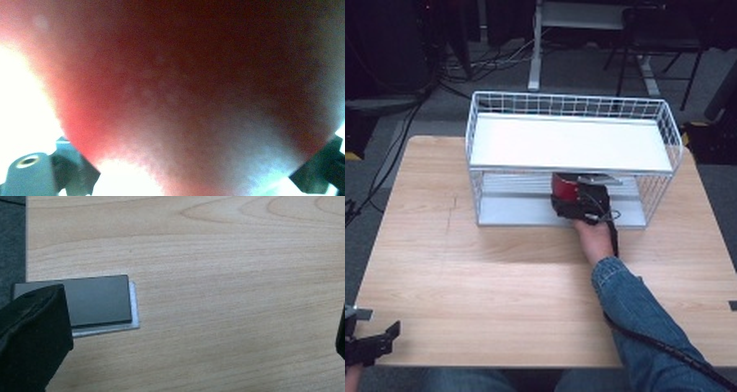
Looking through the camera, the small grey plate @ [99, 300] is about 11 centimetres away.
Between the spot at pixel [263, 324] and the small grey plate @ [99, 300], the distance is 7 centimetres.
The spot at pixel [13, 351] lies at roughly 6 centimetres from the camera.
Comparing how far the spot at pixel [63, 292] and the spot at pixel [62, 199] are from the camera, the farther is the spot at pixel [62, 199].
